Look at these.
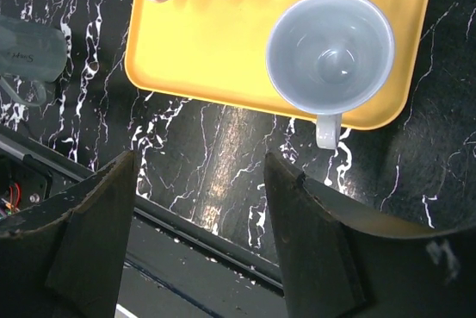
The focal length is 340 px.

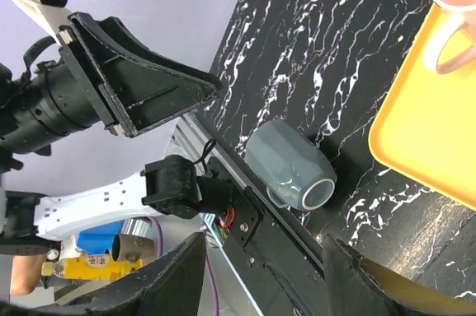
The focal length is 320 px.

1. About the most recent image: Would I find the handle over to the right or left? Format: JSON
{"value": "right"}
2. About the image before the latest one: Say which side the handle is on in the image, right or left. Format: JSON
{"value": "right"}
